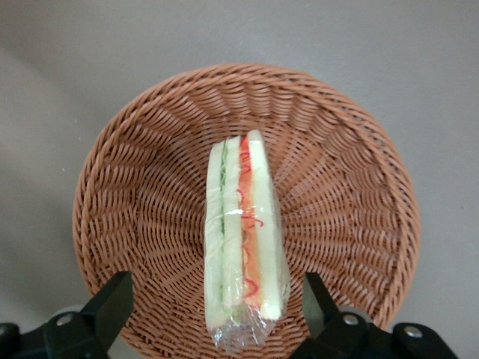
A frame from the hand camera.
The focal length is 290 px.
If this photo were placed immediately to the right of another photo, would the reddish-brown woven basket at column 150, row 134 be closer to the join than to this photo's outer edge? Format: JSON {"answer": "yes"}
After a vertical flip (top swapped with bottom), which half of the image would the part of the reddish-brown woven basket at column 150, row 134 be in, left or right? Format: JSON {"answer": "left"}
